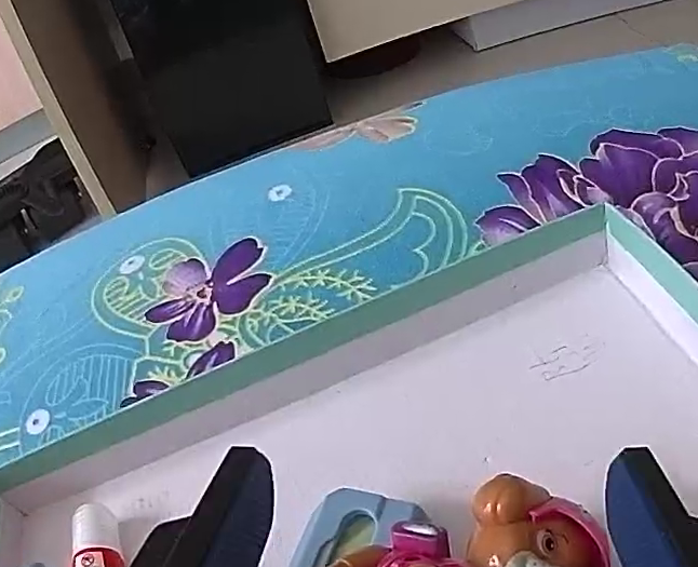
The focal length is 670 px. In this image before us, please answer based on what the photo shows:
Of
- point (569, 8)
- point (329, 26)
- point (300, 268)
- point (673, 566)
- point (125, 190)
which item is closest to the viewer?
point (673, 566)

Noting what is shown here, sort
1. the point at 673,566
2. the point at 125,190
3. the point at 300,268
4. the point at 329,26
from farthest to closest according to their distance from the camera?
1. the point at 329,26
2. the point at 125,190
3. the point at 300,268
4. the point at 673,566

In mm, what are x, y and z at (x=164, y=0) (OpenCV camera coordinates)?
(-347, -510, 1099)

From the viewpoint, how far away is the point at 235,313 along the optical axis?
312mm

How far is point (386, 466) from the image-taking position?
229 millimetres

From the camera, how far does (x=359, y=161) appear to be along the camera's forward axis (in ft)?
1.19

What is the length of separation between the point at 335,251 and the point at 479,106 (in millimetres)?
131

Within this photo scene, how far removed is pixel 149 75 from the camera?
117.7 cm

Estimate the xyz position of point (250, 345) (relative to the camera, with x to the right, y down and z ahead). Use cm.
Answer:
(-4.5, 2.8, 29.6)

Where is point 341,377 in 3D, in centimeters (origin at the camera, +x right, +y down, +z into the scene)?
(-0.3, 3.7, 26.2)

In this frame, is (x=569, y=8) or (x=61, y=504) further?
(x=569, y=8)

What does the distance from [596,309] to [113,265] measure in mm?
262

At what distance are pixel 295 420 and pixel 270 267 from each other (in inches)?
3.74

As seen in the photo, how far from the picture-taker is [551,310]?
0.838 ft

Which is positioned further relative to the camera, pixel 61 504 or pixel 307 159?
pixel 307 159

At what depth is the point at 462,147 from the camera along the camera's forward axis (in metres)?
0.35

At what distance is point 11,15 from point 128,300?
2.311ft

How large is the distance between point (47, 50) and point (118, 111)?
13.87 inches

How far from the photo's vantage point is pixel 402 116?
1.270 feet

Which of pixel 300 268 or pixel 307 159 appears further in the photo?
pixel 307 159

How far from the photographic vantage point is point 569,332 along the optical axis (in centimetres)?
24.6

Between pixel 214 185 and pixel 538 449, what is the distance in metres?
0.26

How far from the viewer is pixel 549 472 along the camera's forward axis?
8.14 inches
